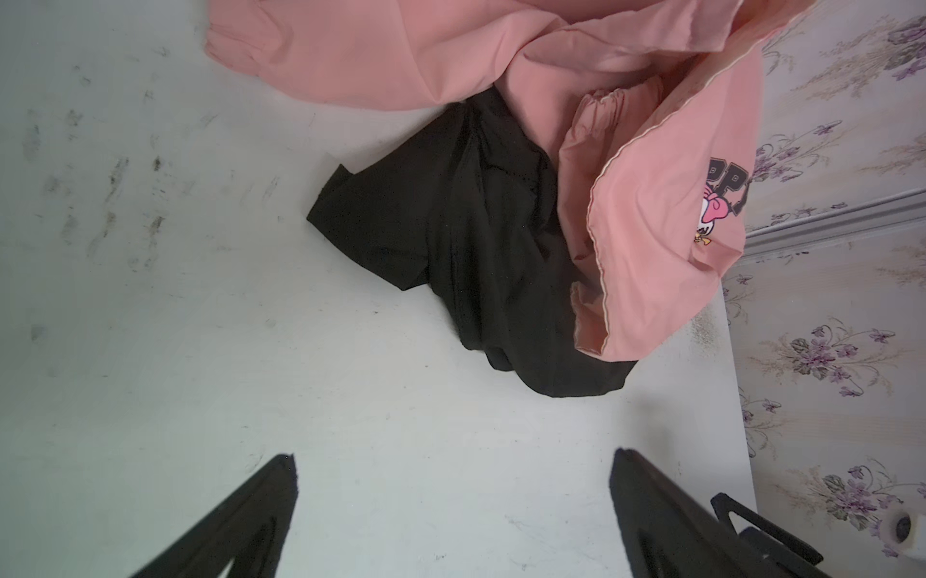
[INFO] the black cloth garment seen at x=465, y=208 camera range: 22.0 cm
